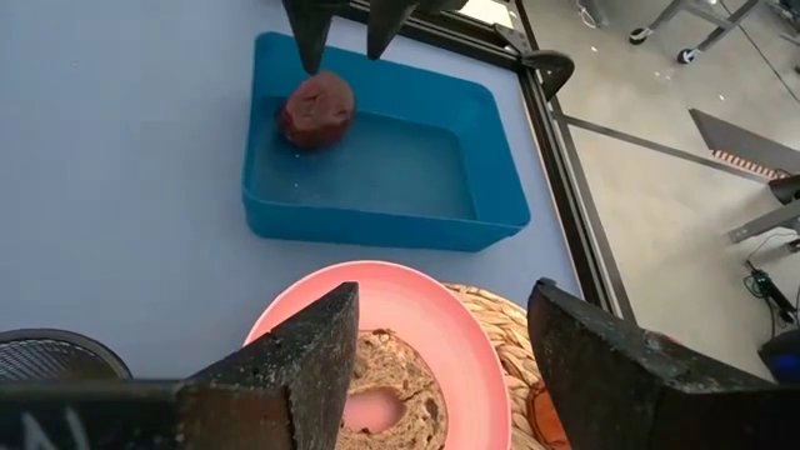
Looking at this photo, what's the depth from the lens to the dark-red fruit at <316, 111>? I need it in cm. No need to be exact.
36
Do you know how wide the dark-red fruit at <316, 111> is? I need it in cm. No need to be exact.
8
